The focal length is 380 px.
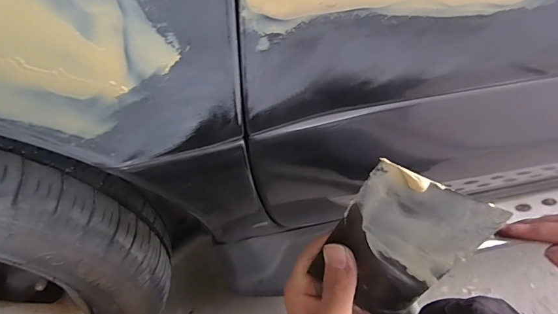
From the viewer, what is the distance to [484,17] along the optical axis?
11.79 inches

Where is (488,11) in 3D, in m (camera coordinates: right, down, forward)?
(0.153, -0.107, 0.294)

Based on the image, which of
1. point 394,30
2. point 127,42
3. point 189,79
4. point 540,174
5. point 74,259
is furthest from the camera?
point 540,174

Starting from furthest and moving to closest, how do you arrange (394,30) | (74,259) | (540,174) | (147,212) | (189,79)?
(540,174) > (147,212) > (74,259) > (394,30) > (189,79)

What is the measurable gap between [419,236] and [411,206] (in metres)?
0.024

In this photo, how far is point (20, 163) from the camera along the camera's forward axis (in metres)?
0.344

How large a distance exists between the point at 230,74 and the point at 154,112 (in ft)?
0.199

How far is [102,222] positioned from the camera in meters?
0.402

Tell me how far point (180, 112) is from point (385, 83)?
17.4cm

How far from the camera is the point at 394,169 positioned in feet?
0.706

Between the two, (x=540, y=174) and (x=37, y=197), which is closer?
(x=37, y=197)

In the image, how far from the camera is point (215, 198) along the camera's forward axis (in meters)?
0.385

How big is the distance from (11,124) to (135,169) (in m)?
0.093

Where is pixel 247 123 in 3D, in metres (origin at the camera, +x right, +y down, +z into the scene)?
(-0.027, -0.028, 0.311)

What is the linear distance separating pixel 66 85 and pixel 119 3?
63 millimetres

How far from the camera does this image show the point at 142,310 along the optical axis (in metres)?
0.532

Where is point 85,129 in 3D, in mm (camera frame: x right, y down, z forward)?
(-136, -19, 257)

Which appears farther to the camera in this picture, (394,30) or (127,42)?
(394,30)

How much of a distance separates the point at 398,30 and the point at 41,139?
26.6 cm

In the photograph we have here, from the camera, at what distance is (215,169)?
0.342 m

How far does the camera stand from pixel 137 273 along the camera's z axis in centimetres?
46.6

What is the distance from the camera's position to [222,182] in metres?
0.361

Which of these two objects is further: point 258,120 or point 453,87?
point 453,87
